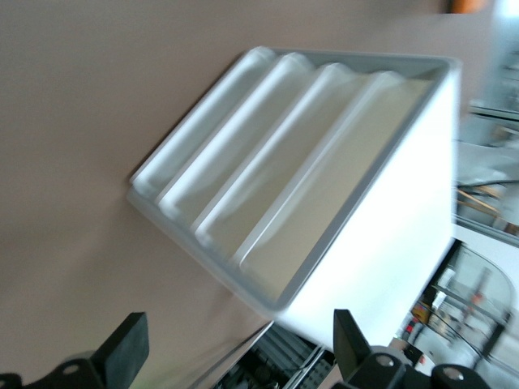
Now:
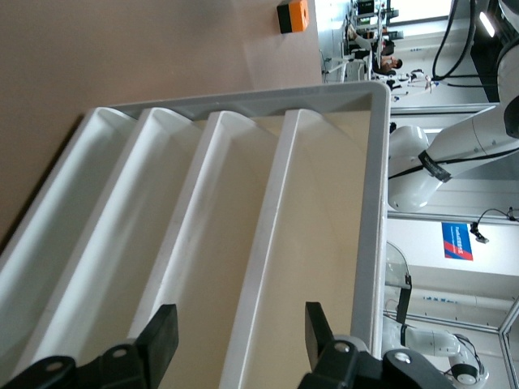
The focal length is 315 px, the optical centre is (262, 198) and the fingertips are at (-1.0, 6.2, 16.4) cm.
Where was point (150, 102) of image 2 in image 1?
[296, 49]
